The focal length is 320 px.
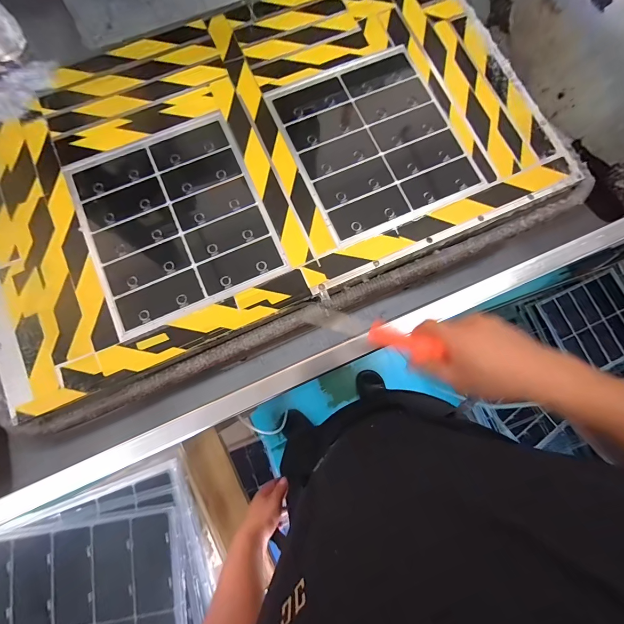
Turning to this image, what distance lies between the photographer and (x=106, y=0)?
0.692 m

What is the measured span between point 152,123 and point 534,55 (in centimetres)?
87.6

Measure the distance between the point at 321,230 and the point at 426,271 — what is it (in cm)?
19.2

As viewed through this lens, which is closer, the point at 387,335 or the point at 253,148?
the point at 387,335

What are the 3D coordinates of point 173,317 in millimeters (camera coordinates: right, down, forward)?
(-217, 9, 499)

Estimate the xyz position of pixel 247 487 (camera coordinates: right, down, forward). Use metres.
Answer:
(-0.203, 0.555, 1.009)

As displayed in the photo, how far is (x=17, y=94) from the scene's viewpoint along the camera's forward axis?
560 mm

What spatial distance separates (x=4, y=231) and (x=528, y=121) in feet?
2.989

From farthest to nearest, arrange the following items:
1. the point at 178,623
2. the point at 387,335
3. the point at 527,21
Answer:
the point at 527,21, the point at 178,623, the point at 387,335

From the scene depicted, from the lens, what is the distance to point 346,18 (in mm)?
613

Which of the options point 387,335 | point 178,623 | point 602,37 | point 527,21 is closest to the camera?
point 387,335

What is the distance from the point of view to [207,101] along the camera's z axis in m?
0.577

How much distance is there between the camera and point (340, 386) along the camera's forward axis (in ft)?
4.256

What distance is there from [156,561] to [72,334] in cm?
39.6

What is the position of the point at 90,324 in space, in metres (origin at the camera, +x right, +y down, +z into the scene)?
(-0.342, 0.019, 0.493)

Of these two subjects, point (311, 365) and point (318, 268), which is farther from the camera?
point (311, 365)

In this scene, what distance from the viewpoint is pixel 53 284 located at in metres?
0.504

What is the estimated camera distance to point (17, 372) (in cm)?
47.9

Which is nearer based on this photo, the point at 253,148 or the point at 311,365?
the point at 253,148

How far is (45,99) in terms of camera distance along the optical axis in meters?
0.565

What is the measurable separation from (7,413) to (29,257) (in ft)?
0.795

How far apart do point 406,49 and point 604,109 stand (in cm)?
44.6

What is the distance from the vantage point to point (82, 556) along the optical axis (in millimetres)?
487
